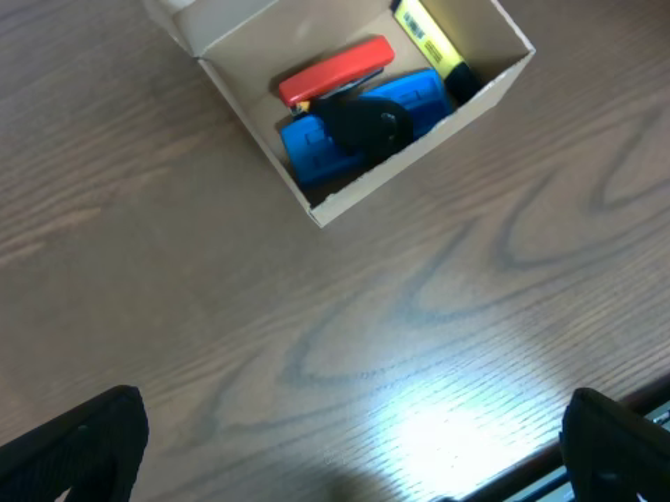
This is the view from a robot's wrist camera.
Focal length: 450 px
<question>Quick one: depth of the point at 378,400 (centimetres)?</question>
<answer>38.9 centimetres</answer>
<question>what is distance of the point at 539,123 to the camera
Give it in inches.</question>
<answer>15.6 inches</answer>
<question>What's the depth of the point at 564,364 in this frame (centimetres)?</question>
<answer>38.0 centimetres</answer>
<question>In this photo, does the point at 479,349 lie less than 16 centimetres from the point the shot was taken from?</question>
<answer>no</answer>
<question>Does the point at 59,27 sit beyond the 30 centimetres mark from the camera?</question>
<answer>yes</answer>
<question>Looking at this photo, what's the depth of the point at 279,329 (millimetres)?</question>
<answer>399 millimetres</answer>
